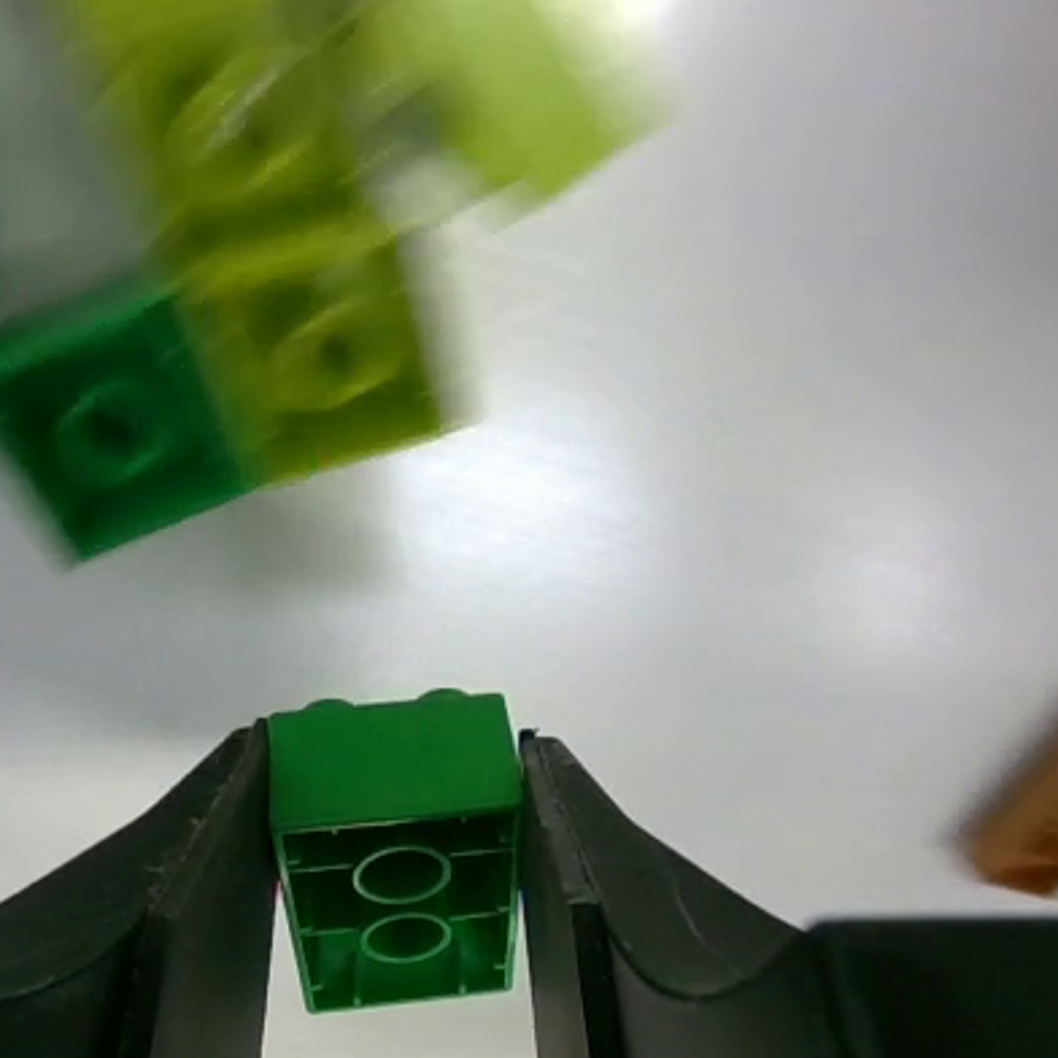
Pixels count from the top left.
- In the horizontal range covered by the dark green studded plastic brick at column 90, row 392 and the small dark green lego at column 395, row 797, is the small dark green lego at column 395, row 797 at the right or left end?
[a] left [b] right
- [b] right
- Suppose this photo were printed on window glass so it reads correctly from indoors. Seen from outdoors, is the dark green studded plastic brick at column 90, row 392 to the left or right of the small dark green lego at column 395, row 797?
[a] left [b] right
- [b] right
